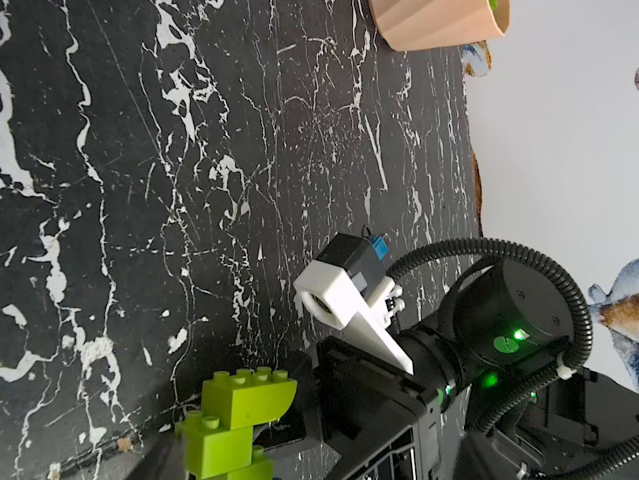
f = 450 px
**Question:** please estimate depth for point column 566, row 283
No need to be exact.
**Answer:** 25 centimetres

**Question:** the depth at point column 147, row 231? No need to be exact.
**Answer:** 25 centimetres

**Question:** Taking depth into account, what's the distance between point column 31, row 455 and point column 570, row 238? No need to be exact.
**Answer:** 79 centimetres

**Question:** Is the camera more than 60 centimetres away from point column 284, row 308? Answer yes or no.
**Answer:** no

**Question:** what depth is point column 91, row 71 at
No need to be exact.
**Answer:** 22 centimetres

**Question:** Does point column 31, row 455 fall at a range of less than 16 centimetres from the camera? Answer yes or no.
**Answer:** no

